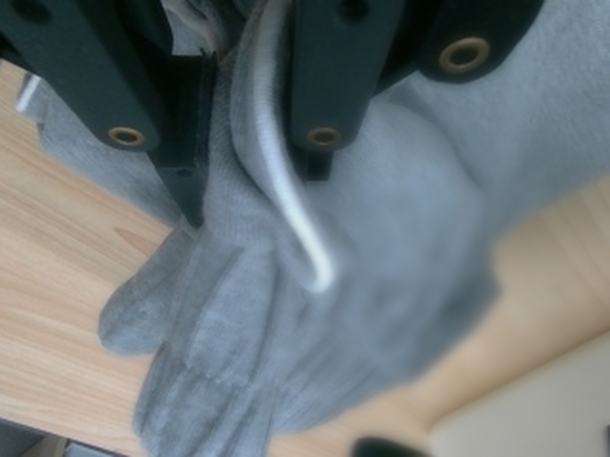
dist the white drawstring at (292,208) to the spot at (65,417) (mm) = 296
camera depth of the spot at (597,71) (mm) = 168
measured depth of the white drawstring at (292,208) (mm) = 77
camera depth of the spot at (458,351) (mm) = 292
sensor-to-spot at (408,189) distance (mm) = 118
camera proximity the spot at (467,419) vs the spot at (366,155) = spot at (366,155)
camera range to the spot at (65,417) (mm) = 281
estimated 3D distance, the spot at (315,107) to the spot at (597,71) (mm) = 162
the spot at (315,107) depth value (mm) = 62
